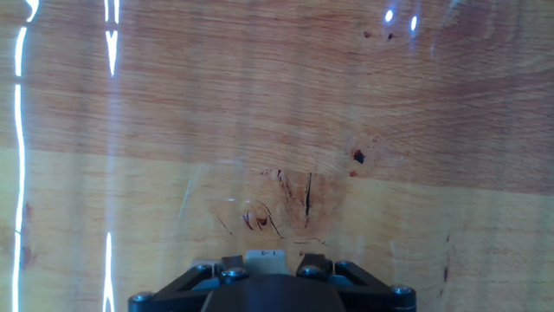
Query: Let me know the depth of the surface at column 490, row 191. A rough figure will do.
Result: approx. 30 centimetres
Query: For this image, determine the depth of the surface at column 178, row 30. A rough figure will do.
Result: approx. 29 centimetres
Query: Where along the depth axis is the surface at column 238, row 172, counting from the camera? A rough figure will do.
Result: approx. 30 centimetres
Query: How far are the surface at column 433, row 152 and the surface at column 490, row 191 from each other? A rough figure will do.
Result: approx. 5 centimetres
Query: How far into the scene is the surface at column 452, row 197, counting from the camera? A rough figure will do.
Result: approx. 30 centimetres
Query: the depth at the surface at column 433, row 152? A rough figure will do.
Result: approx. 30 centimetres
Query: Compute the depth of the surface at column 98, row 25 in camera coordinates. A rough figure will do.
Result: approx. 29 centimetres
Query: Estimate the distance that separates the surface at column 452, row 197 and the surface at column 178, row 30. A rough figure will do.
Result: approx. 24 centimetres
